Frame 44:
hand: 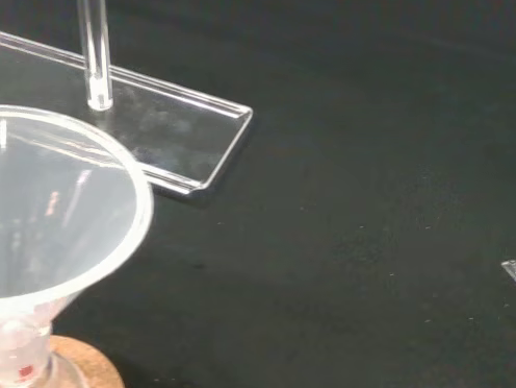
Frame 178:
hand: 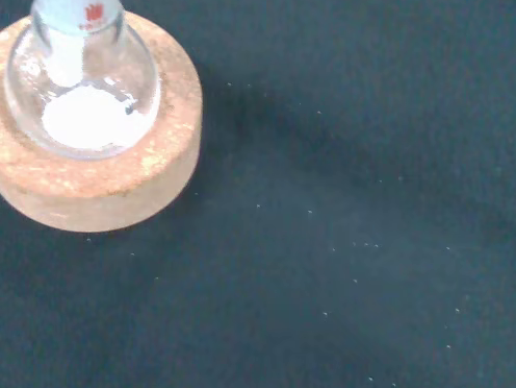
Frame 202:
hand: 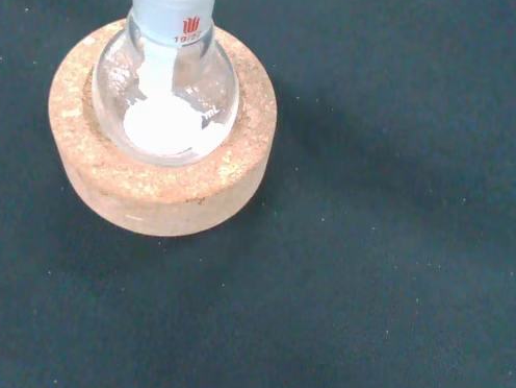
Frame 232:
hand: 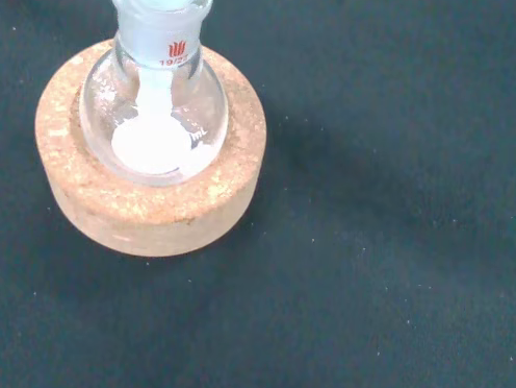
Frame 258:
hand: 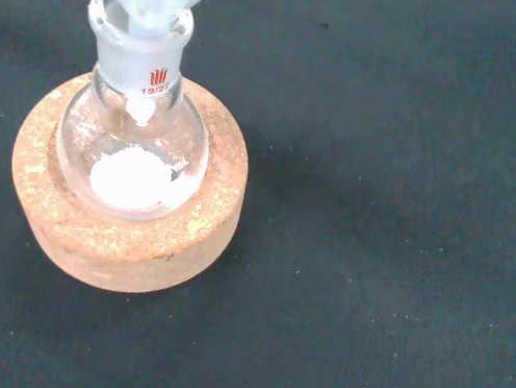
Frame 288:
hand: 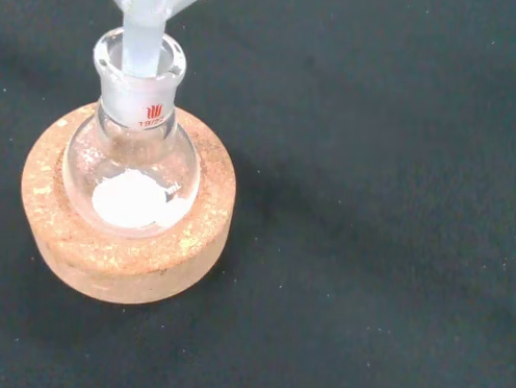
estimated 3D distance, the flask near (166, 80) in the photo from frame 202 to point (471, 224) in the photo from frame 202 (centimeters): 13.4
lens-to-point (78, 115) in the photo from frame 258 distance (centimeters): 20.5
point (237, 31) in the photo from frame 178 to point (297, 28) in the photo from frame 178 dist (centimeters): 2.7
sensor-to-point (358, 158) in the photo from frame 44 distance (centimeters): 46.0
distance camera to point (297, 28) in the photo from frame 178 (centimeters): 28.6
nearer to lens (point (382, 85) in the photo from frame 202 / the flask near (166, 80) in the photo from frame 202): flask near (166, 80) in the photo from frame 202
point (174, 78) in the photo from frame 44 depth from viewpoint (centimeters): 50.8
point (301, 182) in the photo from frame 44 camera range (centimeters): 43.4
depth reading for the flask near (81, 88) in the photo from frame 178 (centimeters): 20.4
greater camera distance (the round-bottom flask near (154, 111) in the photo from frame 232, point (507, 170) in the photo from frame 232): point (507, 170) in the photo from frame 232
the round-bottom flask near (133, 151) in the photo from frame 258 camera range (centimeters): 20.4
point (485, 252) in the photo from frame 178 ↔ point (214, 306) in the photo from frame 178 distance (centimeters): 10.8
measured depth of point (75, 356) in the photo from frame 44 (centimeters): 28.7
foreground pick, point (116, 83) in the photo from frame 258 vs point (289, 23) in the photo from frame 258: point (116, 83) in the photo from frame 258
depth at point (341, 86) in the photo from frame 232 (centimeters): 28.3
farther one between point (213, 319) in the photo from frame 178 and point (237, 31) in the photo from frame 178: point (237, 31) in the photo from frame 178
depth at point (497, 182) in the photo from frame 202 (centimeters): 26.4
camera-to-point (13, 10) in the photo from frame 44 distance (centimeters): 55.1
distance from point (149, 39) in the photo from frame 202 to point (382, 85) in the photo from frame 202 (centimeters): 12.4
